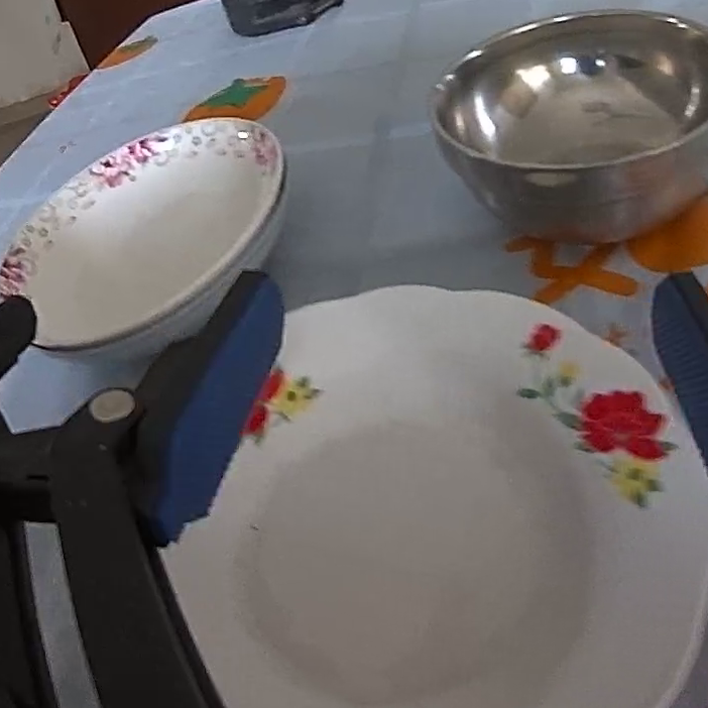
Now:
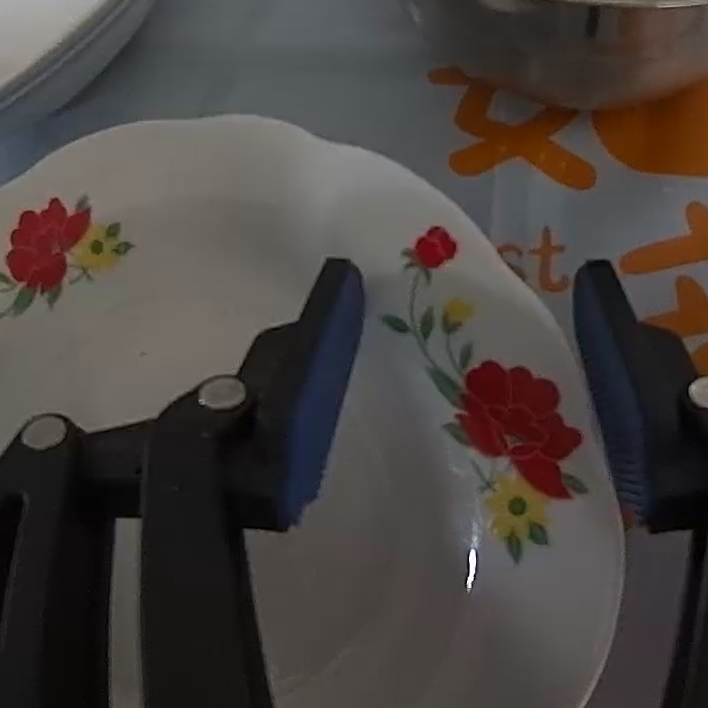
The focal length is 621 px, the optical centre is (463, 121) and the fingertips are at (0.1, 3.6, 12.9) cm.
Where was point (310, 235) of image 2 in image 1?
[449, 355]
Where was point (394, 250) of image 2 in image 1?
[515, 347]
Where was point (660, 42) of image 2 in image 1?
[660, 179]
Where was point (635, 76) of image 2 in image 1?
[649, 207]
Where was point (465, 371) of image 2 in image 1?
[581, 406]
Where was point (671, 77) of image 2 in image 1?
[673, 202]
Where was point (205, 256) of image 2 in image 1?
[377, 387]
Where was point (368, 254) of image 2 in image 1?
[496, 355]
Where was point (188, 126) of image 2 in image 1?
[352, 301]
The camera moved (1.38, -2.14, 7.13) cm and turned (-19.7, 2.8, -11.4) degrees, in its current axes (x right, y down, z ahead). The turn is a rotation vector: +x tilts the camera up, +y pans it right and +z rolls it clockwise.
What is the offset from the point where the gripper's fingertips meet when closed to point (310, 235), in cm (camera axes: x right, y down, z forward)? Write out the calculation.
Same point in image 1: (449, 355)
Lens distortion: too large to triangulate
Depth: about 13.3 cm
Right of the camera = (x - centre x) * depth / focal length = (310 - 463) * 13.3 / 621 = -3.3 cm
Down from the camera = (y - centre y) * depth / focal length = (235 - 121) * 13.3 / 621 = 2.4 cm
Offset = (right, down, depth) - fingertips = (-3.3, 2.4, 13.3) - (0.1, 3.6, 12.9) = (-3.4, -1.2, 0.4) cm
Between the fingers? maybe
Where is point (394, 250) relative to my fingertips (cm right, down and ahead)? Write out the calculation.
Same point in image 1: (515, 347)
Lens distortion: too large to triangulate
Depth: about 12.5 cm
Right of the camera = (x - centre x) * depth / focal length = (394 - 463) * 12.5 / 621 = -1.4 cm
Down from the camera = (y - centre y) * depth / focal length = (250 - 121) * 12.5 / 621 = 2.6 cm
Offset = (right, down, depth) - fingertips = (-1.4, 2.6, 12.5) - (0.1, 3.6, 12.9) = (-1.5, -1.0, -0.4) cm
Between the fingers? maybe
